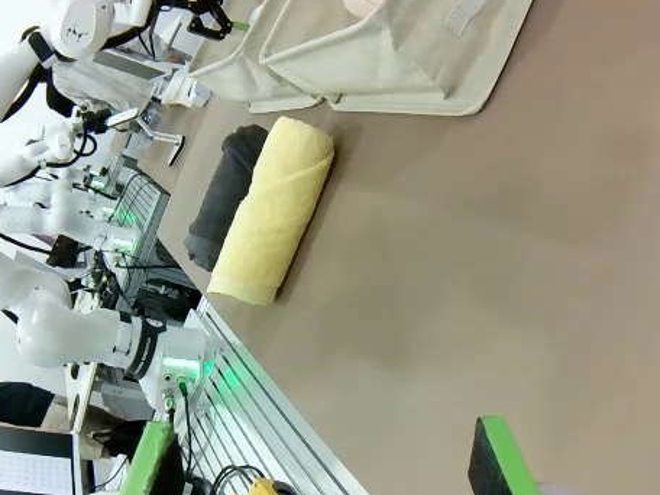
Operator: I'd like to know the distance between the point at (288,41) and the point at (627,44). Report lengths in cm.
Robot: about 40.3 cm
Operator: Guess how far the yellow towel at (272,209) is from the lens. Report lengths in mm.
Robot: about 572 mm
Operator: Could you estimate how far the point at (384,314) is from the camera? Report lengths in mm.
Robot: about 449 mm
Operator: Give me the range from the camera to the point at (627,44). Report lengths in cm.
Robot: about 32.6 cm
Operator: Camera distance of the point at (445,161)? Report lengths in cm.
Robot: about 45.2 cm
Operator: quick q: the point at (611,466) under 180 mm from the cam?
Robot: no
